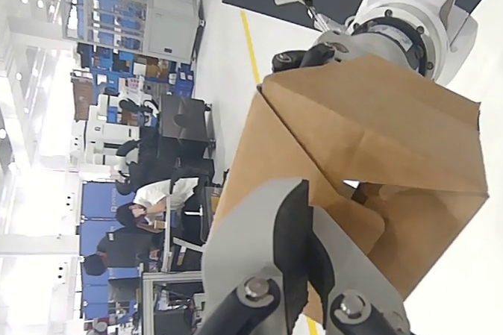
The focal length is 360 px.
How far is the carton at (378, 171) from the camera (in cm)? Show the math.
Real span: about 9.2 cm
Edge pixels: (245, 122), (479, 209)
Span in pixels = sqrt((479 - 245)^2 + (209 - 122)^2) = 250 px
Distance = focal length * real span / span in pixels = 360 * 9.2 / 250 = 13.2 cm
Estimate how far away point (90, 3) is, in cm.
529.1
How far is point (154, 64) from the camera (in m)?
6.23
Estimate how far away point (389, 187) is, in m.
0.14
